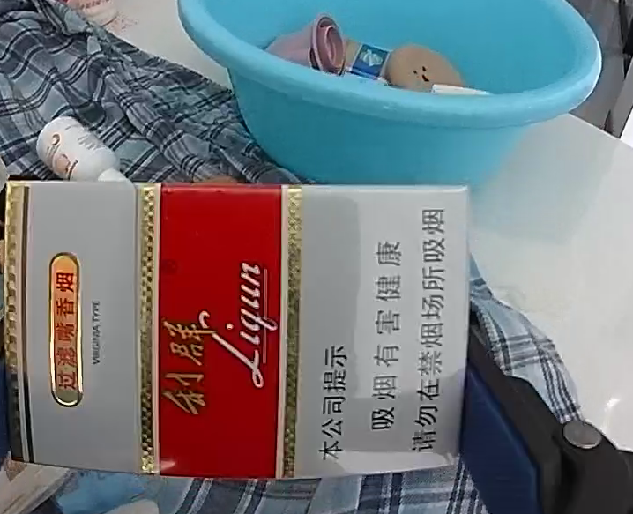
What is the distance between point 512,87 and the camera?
40.9cm

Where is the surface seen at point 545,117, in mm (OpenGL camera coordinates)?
(126, 70, -268)

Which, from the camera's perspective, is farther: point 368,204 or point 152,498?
point 152,498

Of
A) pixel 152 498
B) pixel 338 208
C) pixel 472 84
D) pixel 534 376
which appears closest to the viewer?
pixel 338 208

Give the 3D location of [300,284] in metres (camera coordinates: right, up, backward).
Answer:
(-0.003, -0.005, -0.093)

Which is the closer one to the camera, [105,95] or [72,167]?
[72,167]

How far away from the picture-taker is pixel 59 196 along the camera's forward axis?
3.44 inches

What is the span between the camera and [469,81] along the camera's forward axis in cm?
45.3

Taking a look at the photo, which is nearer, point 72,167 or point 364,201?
point 364,201

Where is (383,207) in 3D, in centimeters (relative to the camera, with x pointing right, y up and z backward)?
(1.2, 0.9, -9.6)

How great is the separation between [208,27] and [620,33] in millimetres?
2783

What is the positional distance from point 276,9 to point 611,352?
0.382 meters

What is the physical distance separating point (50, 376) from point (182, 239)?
0.035 metres

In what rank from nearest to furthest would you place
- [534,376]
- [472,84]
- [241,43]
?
[534,376] → [241,43] → [472,84]

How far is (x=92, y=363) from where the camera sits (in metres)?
0.089

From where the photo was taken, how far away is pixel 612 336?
0.316 metres

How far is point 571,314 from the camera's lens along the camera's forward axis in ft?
1.068

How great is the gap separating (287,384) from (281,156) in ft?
0.927

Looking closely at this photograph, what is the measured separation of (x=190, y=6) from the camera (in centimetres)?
30.3

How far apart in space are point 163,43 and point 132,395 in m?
0.498

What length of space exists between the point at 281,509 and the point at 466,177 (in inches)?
9.05

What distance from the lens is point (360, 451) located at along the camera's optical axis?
96 millimetres

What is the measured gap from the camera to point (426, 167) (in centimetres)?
32.1
